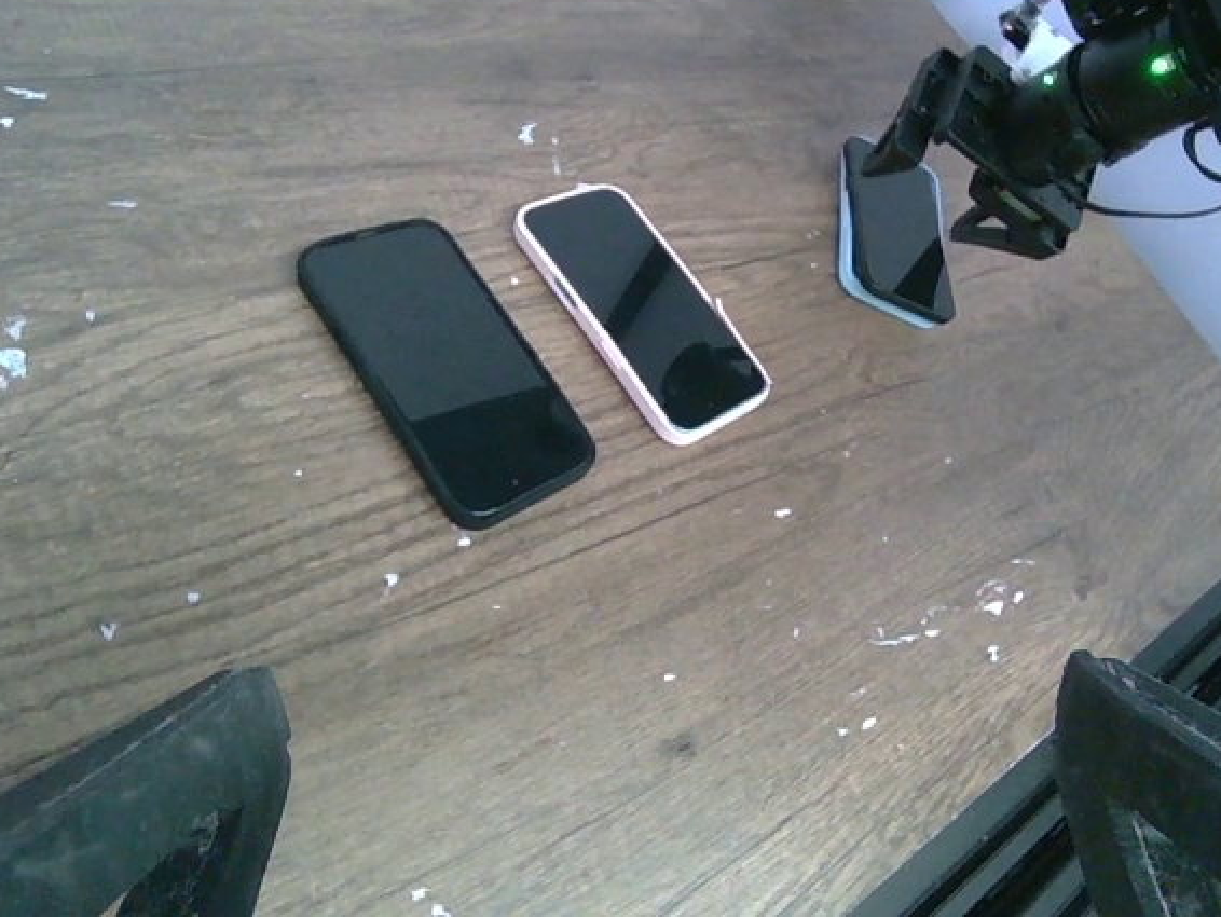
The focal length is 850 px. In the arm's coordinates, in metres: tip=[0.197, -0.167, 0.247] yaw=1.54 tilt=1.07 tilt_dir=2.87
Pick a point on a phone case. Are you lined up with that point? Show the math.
Phone case: at (609, 354)
Spot straight below the gripper: (391, 880)
Gap right in the image ≈ 0.066 m
Gap up in the image ≈ 0.227 m
Image right, in the arm's axes = (cos(yaw), sin(yaw)) = (cos(1.54), sin(1.54)) = (0.031, 1.000)
Image up, in the arm's axes = (-sin(yaw), cos(yaw)) = (-1.000, 0.031)
Move = gap right · image right + gap up · image up = 0.066 · (0.031, 1.000) + 0.227 · (-1.000, 0.031) = (-0.225, 0.073) m
New position = tip + move = (0.197, -0.167) + (-0.225, 0.073) = (-0.028, -0.094) m
Length of the move = √((-0.225)² + 0.073²) = 0.237 m
Lined up (within 0.02 m)? 0.237 ≥ 0.02, so no
